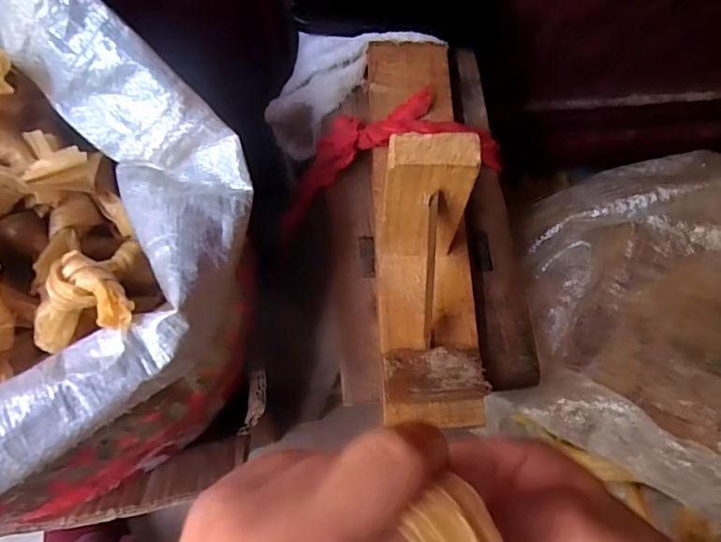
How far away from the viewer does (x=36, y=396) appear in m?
0.197

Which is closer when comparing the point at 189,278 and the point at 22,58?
the point at 189,278

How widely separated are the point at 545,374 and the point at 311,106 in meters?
0.259

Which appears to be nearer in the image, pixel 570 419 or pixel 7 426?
pixel 7 426

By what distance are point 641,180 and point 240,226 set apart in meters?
0.307

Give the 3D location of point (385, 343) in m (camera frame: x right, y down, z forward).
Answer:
(0.015, 0.044, 0.322)

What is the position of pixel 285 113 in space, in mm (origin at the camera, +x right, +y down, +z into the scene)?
(-60, -125, 428)

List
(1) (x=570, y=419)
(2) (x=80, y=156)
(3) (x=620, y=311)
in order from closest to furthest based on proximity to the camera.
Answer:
(2) (x=80, y=156)
(1) (x=570, y=419)
(3) (x=620, y=311)

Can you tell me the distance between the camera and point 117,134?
268mm

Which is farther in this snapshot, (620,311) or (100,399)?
(620,311)

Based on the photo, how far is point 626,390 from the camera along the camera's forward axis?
0.348m

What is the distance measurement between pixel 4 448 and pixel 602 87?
28.64 inches

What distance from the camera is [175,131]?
263 mm

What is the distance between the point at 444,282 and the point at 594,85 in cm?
49.4

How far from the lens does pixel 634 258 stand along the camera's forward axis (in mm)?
415

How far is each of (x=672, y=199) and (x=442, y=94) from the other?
174 millimetres

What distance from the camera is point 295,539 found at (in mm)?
135

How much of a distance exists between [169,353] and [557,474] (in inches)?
6.33

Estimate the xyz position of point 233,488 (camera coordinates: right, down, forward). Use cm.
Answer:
(-3.9, 6.7, 16.6)

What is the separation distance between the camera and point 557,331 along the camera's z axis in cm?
39.4

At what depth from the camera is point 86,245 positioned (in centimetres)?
28.8

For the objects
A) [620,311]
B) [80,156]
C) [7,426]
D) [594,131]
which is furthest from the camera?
[594,131]

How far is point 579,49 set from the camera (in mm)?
622
